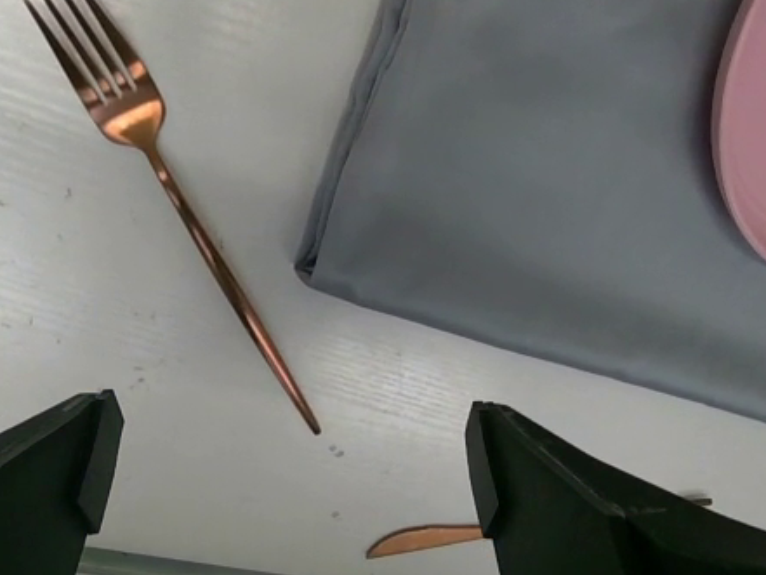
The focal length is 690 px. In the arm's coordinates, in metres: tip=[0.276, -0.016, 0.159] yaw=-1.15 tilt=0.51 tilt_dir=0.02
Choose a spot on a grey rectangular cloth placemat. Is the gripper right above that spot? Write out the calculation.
Grey rectangular cloth placemat: at (518, 197)
Going straight down, the gripper lands at: (226, 236)
Offset right in the picture ~ 0.127 m
Offset up in the picture ~ 0.013 m
Picture right, in the arm's axes = (cos(yaw), sin(yaw)) = (cos(-1.15), sin(-1.15)) = (0.408, -0.913)
Picture up, in the arm's axes = (-sin(yaw), cos(yaw)) = (0.913, 0.408)
Move = offset right * picture right + offset up * picture up = 0.127 * (0.408, -0.913) + 0.013 * (0.913, 0.408) = (0.064, -0.111) m
Target = tip + move = (0.276, -0.016) + (0.064, -0.111) = (0.340, -0.127) m
Length of the move = sqrt(0.064**2 + (-0.111)**2) = 0.128 m
Lined up (within 0.02 m)? 0.128 >= 0.02, so no
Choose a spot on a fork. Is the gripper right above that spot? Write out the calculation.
Fork: at (117, 89)
Going straight down, the gripper lands at: (226, 236)
Offset right in the picture ~ -0.037 m
Offset up in the picture ~ 0.058 m
Picture right, in the arm's axes = (cos(yaw), sin(yaw)) = (cos(-1.15), sin(-1.15)) = (0.408, -0.913)
Picture up, in the arm's axes = (-sin(yaw), cos(yaw)) = (0.913, 0.408)
Move = offset right * picture right + offset up * picture up = -0.037 * (0.408, -0.913) + 0.058 * (0.913, 0.408) = (0.038, 0.057) m
Target = tip + move = (0.276, -0.016) + (0.038, 0.057) = (0.314, 0.041) m
Length of the move = sqrt(0.038**2 + 0.057**2) = 0.069 m
Lined up (within 0.02 m)? 0.069 >= 0.02, so no
